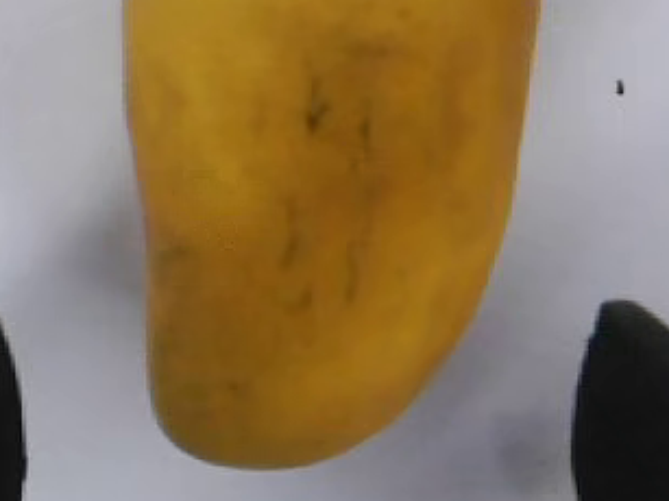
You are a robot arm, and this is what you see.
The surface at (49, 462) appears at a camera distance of 8.8 in.
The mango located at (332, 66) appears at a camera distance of 5.5 in.
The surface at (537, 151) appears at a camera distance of 7.9 in.
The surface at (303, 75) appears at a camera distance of 5.5 in.
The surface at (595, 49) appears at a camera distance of 7.6 in.
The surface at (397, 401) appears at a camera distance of 6.8 in.
